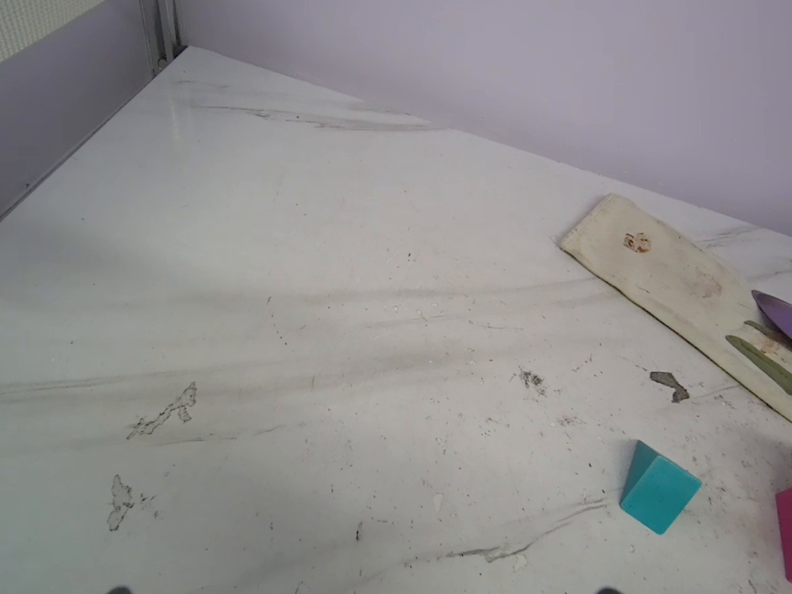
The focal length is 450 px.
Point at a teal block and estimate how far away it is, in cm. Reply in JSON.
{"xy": [660, 490], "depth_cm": 28.5}
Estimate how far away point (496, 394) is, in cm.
32.4
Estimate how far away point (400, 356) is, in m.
0.328
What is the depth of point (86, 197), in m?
0.359
